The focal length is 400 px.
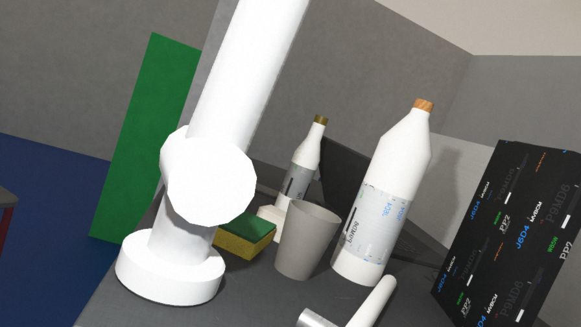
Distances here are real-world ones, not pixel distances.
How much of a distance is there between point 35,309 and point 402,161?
1639mm

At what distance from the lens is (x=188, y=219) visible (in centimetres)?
38.4

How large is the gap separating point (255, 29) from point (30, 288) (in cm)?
181.7

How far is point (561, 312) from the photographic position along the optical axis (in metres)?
0.79

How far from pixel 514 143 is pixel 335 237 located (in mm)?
389

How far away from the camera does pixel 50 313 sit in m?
1.59

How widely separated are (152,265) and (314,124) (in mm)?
547

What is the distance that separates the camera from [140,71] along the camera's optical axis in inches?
84.78

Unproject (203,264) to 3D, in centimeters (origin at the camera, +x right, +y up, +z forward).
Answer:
(-9.5, -10.9, 42.9)

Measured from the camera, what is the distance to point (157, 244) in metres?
0.41

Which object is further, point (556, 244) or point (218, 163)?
point (556, 244)

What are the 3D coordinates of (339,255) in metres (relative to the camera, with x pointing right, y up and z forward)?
(0.081, -0.154, 0.657)

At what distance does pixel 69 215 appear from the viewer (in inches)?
96.74

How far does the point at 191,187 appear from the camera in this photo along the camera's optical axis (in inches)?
14.82

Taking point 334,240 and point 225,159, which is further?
point 334,240

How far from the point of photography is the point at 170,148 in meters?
0.41

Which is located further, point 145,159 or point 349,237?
point 145,159
